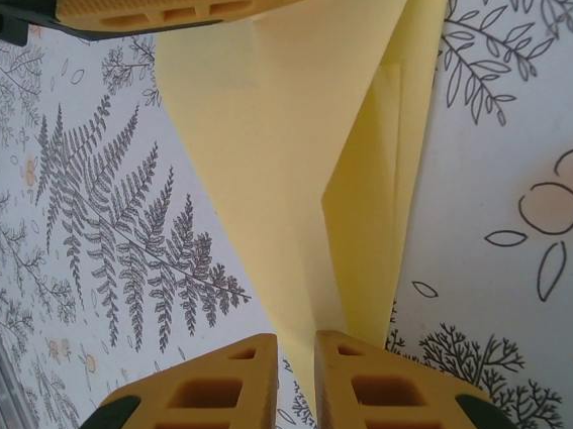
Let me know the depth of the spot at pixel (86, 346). Somewhere near 19.1 cm.
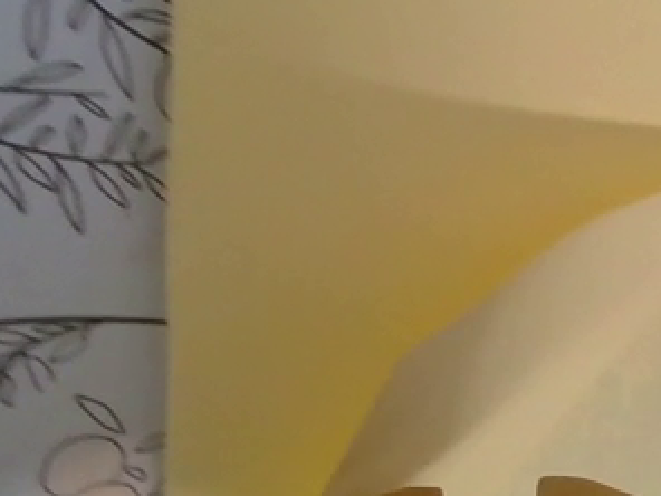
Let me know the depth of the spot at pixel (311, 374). Somewhere near 11.5 cm.
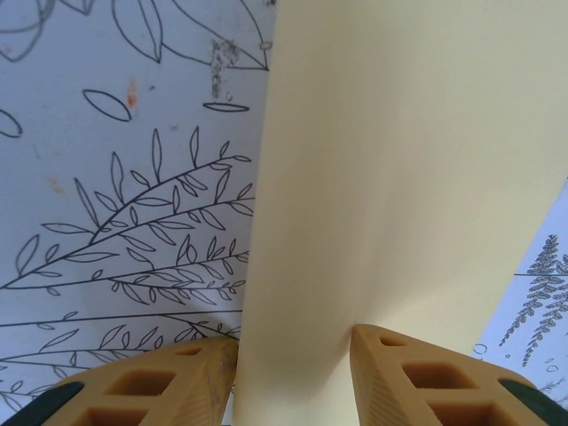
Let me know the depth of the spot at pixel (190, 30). Somewhere near 5.4 cm.
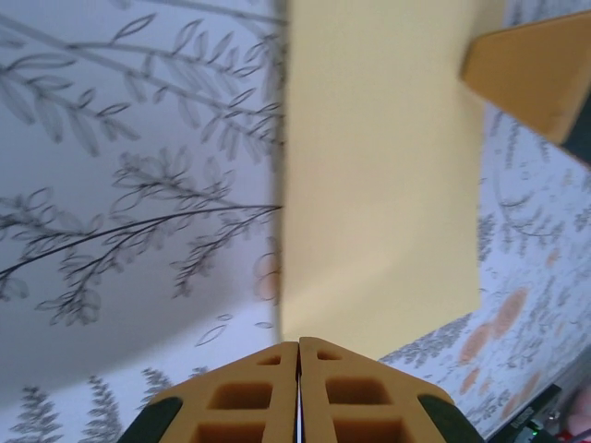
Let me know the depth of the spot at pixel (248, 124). Somewhere near 8.8 cm.
